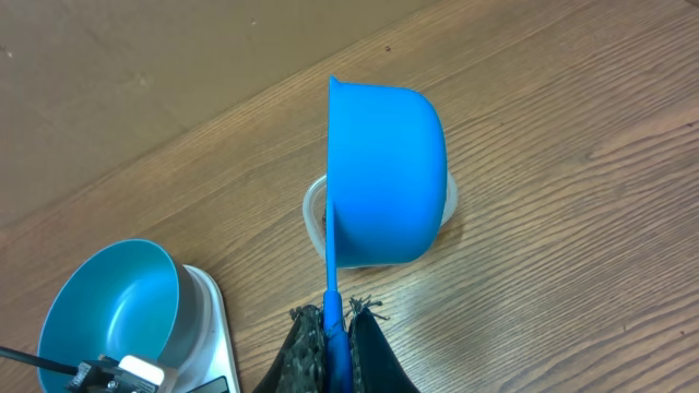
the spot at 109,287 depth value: 43 centimetres
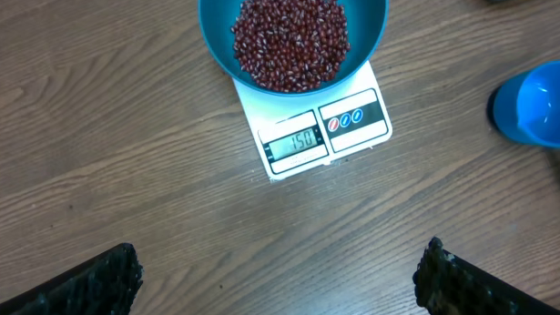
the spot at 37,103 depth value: 37 centimetres
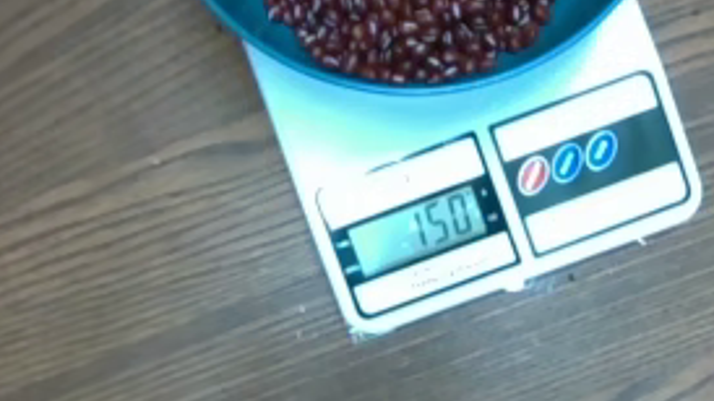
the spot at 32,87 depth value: 37 centimetres
